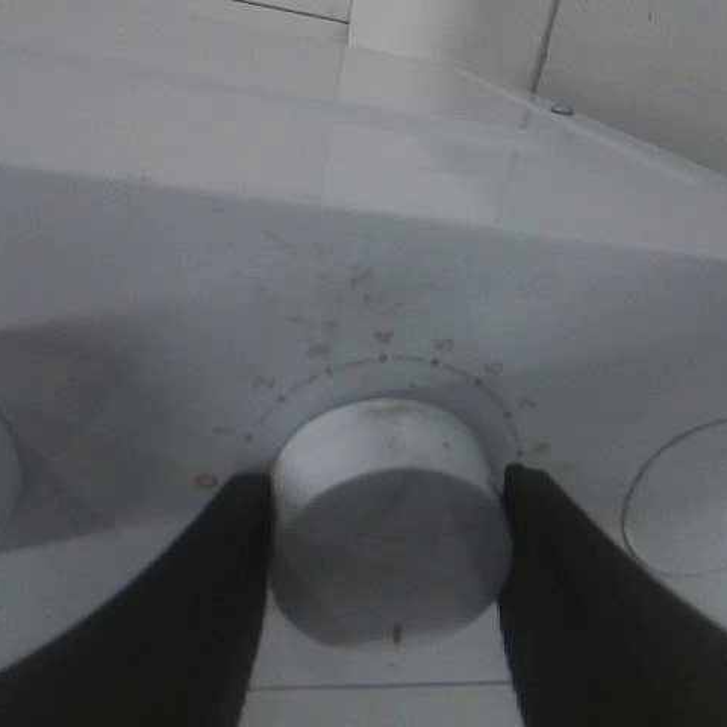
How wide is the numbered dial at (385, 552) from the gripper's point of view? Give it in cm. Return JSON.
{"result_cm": 3.3}

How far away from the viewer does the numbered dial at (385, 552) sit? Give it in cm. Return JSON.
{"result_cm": 10.7}

